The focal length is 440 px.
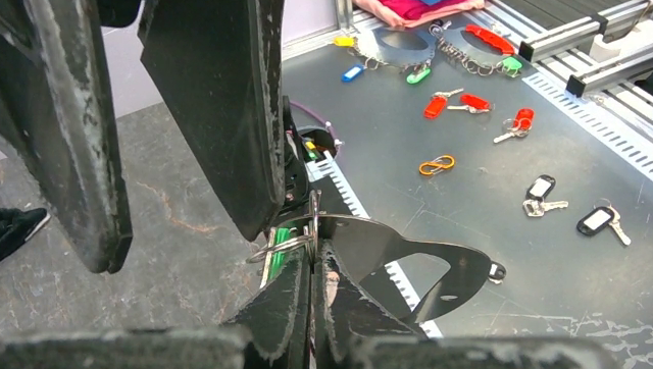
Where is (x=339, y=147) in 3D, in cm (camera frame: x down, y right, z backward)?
(-5.6, 1.9, -66.9)

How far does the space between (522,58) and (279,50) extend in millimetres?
753

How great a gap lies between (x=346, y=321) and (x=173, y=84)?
0.078 meters

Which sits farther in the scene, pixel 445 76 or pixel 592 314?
pixel 445 76

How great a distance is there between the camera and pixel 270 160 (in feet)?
0.322

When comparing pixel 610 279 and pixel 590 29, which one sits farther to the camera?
pixel 590 29

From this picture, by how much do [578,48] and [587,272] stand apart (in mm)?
441

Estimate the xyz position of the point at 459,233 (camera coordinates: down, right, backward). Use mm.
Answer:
(60, 162, -539)

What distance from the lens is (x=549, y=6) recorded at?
7.515 ft

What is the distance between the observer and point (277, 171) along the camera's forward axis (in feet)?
0.325

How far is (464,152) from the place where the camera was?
0.627 m

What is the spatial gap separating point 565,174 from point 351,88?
358 mm

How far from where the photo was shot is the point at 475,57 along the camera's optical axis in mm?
759

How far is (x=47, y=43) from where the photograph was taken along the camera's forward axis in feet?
0.213

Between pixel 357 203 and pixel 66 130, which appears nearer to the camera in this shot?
pixel 66 130

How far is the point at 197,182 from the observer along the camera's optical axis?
65.9 centimetres

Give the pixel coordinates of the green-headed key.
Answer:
[283, 252]

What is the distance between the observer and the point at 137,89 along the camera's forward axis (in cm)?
80.9
